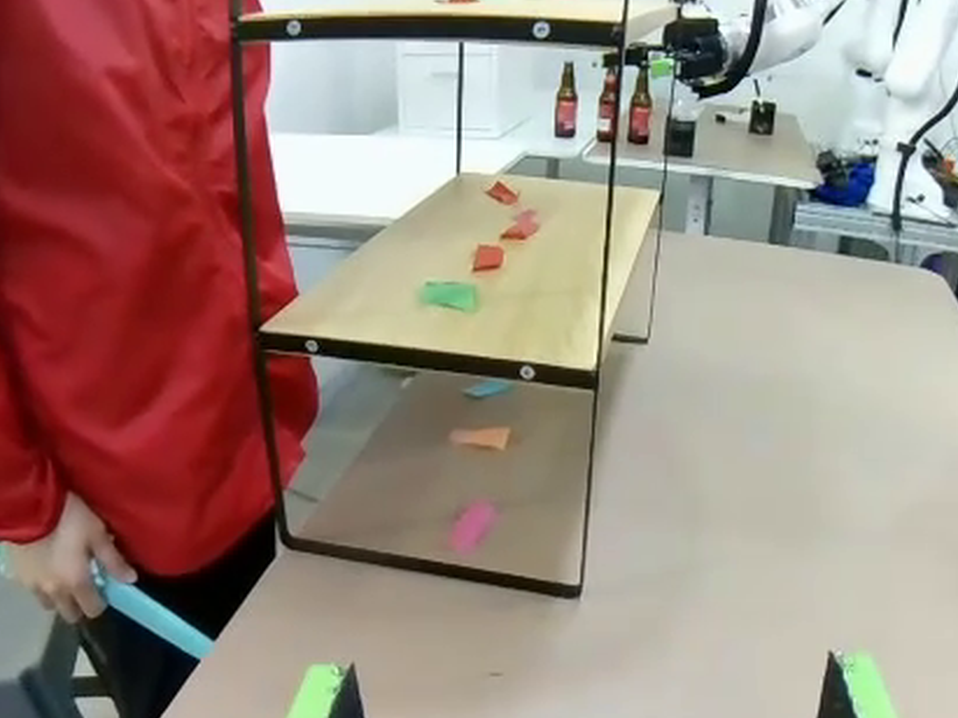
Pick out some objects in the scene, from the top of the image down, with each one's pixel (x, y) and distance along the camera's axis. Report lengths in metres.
white box: [499, 89]; 2.092 m
brown glass bottle: [567, 96]; 2.198 m
brown glass bottle: [642, 101]; 2.220 m
red paper scrap: [488, 257]; 0.583 m
green paper scrap: [462, 297]; 0.520 m
orange paper scrap: [490, 437]; 0.694 m
pink paper scrap: [472, 528]; 0.585 m

